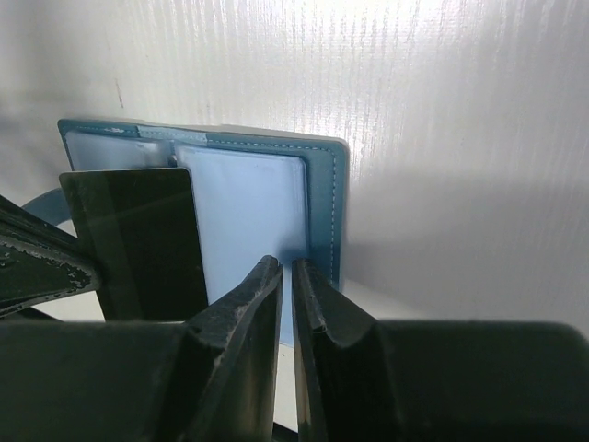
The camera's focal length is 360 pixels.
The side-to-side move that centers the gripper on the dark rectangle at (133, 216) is 2.7 inches to the left.
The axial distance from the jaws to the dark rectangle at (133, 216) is 0.9 inches.
